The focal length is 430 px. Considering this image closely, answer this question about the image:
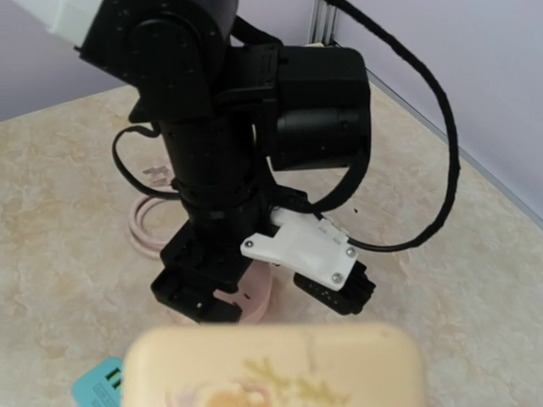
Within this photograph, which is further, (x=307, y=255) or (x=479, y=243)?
(x=479, y=243)

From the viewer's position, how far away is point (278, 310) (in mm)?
407

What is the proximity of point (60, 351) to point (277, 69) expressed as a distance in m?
0.310

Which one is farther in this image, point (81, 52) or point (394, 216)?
point (394, 216)

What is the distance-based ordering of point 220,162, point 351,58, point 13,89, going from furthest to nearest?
point 13,89, point 220,162, point 351,58

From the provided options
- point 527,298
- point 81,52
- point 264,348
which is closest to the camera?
point 264,348

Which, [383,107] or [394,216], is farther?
[383,107]

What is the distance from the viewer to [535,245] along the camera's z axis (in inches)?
19.14

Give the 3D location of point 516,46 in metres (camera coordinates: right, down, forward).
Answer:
(0.320, -0.203, 0.493)

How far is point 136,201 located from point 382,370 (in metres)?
0.450

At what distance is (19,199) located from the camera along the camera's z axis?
474 mm

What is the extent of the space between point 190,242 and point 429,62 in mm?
507

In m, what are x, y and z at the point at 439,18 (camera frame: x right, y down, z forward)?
(0.254, -0.273, 0.583)

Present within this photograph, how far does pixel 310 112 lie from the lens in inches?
9.16

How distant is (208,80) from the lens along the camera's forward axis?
204 mm

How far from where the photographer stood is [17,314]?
1.236 feet

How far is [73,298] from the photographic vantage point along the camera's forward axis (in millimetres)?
396

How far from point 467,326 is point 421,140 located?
0.296 metres

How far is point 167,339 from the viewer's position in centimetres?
7.4

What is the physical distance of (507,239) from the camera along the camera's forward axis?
0.490m

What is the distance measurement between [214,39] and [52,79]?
0.538 m

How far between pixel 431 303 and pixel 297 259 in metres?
0.210

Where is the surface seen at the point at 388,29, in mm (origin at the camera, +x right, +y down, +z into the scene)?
(203, -293, 684)
